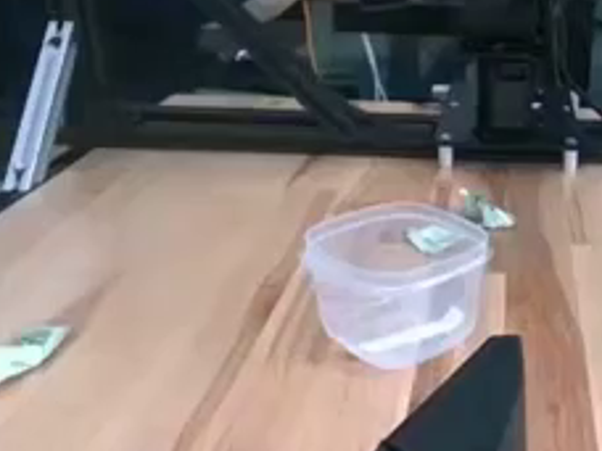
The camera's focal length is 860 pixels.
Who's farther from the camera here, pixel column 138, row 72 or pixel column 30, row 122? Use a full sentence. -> When pixel column 138, row 72 and pixel column 30, row 122 are compared by camera distance, the farther is pixel column 138, row 72.
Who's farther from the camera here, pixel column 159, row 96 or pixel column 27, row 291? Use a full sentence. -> When pixel column 159, row 96 and pixel column 27, row 291 are compared by camera distance, the farther is pixel column 159, row 96.
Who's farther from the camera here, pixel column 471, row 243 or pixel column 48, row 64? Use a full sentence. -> When pixel column 471, row 243 and pixel column 48, row 64 are compared by camera distance, the farther is pixel column 48, row 64.
